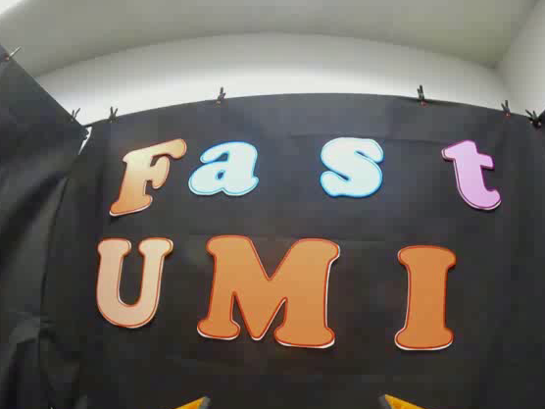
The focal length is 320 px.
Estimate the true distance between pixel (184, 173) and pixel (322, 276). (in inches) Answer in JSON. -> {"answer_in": 25.4}
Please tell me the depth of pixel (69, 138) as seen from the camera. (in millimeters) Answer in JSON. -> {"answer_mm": 1300}
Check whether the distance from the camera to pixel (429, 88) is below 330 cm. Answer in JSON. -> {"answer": true}
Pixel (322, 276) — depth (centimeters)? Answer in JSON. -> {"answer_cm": 79.1}
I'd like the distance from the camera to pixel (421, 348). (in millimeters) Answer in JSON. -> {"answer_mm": 646}
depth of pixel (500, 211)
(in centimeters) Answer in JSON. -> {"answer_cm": 83.4}
